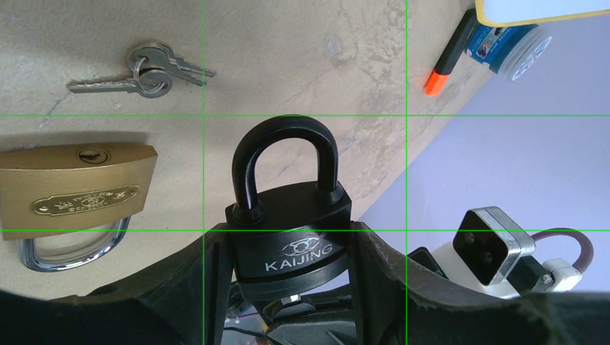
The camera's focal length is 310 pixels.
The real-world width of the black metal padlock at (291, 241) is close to 5.3 cm.
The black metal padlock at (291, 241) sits 12.2 cm from the camera.
